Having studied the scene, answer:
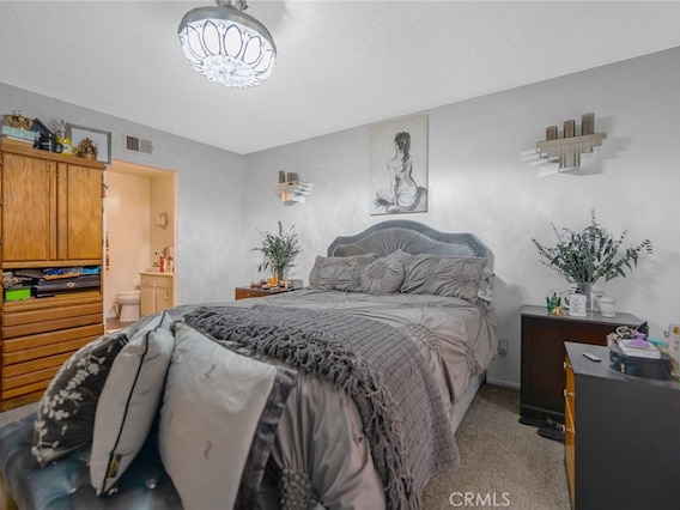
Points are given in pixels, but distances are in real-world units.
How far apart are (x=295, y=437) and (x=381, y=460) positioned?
26cm

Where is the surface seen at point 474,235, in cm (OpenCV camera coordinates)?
(126, -19, 309)

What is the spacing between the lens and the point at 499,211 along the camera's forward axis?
117 inches

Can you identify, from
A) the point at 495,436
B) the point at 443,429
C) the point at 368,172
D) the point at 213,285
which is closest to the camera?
the point at 443,429

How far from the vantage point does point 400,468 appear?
0.98m

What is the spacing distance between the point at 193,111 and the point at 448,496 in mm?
3780

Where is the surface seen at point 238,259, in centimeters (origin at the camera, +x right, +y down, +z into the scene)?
(-150, 6, 493)

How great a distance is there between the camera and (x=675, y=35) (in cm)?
216

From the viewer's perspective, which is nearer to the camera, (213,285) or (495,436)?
(495,436)

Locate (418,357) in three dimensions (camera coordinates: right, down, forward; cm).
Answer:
(33, 43, 139)

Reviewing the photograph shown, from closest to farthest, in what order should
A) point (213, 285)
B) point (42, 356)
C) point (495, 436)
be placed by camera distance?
point (495, 436) → point (42, 356) → point (213, 285)

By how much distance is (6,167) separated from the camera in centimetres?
255

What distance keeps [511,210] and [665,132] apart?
1.09m

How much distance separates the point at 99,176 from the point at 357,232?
8.48ft

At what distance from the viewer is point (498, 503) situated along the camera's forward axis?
1522 mm

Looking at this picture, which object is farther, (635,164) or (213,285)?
(213,285)

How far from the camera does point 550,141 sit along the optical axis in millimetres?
2593

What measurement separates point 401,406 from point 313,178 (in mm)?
3448

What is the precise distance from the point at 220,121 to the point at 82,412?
10.8 feet

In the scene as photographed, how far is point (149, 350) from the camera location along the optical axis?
3.35 feet

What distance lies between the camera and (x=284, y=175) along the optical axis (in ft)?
13.8

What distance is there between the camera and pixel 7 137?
2.58 meters

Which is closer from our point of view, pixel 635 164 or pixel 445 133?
pixel 635 164
